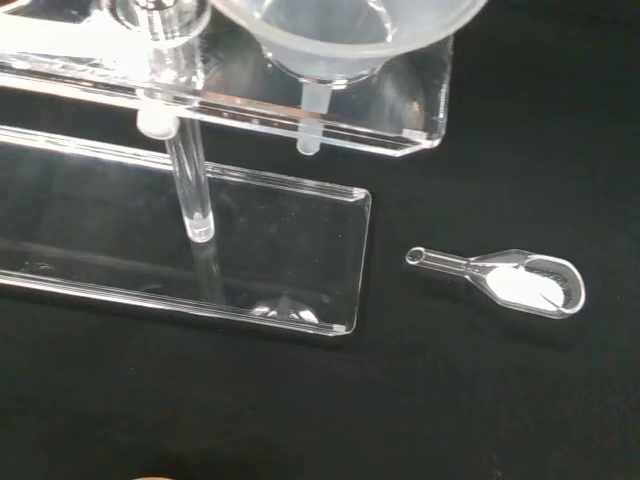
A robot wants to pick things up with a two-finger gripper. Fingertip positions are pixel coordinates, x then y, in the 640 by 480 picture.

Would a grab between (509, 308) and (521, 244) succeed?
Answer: Yes

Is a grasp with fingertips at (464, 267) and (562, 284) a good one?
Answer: No

